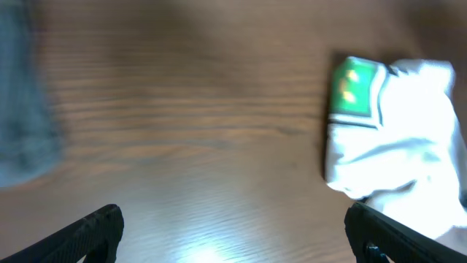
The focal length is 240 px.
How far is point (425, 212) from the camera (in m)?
0.307
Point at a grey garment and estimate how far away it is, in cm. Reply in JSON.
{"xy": [30, 138], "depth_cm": 20.1}
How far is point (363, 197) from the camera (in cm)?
31.4
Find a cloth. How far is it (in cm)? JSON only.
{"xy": [396, 149], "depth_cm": 29.0}
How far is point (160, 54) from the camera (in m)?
0.254
